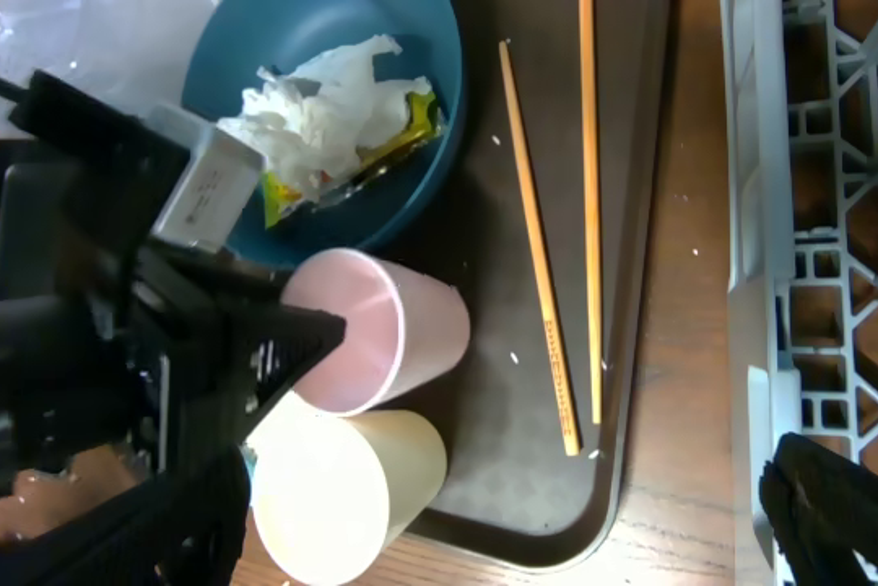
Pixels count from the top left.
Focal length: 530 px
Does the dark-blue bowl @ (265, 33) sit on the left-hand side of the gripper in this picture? Yes
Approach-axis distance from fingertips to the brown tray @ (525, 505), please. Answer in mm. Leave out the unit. 144
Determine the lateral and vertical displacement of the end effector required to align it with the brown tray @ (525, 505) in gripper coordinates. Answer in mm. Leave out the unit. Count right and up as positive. (15, -158)
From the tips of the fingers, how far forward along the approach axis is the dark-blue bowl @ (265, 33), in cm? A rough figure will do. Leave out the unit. 31
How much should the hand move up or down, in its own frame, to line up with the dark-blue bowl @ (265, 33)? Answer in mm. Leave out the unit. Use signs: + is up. 82
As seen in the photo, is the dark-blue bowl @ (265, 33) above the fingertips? Yes
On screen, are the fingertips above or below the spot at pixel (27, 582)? Above
